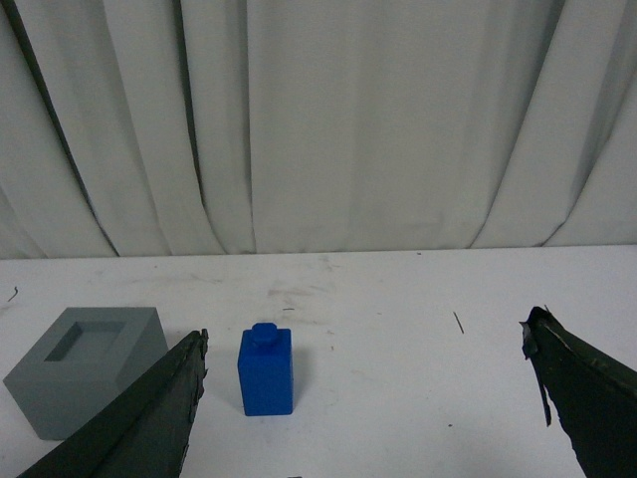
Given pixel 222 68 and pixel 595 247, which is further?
pixel 595 247

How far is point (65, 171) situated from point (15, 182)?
0.070m

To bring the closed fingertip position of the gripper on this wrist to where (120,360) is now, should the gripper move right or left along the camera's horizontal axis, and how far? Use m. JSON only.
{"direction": "left", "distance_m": 0.172}

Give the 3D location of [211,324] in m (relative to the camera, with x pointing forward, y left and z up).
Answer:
(0.482, 0.131, -0.098)

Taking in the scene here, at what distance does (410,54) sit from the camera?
0.447m

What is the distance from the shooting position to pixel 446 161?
1.723ft

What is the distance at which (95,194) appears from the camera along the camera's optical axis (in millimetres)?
531

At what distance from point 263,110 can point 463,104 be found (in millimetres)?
242

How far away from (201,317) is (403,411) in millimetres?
265

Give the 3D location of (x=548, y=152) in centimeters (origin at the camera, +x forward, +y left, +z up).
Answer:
(52.1, -30.5, 12.1)

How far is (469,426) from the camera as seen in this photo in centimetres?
35.9

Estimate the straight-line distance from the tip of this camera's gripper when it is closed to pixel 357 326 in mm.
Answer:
386

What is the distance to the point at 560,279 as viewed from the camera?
554 millimetres

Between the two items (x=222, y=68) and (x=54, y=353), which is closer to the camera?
(x=54, y=353)

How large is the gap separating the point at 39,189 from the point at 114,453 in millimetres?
584

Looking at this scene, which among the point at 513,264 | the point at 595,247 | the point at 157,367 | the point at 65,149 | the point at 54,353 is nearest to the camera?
the point at 157,367

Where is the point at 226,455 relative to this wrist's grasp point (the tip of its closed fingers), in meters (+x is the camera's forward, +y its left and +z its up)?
(0.237, 0.087, -0.159)

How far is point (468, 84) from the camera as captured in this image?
46.7 centimetres

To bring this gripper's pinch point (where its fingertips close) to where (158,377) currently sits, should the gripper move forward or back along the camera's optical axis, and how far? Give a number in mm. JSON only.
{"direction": "back", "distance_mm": 20}

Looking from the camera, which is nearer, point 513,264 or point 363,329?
point 363,329

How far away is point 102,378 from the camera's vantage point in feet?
1.019

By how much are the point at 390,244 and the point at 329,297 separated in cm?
14.7

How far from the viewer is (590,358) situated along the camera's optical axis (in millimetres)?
80

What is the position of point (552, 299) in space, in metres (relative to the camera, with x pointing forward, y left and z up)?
(0.518, -0.308, -0.073)

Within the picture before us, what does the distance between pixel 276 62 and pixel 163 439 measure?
436mm

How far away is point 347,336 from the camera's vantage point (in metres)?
0.461

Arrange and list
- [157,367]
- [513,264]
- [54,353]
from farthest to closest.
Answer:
1. [513,264]
2. [54,353]
3. [157,367]
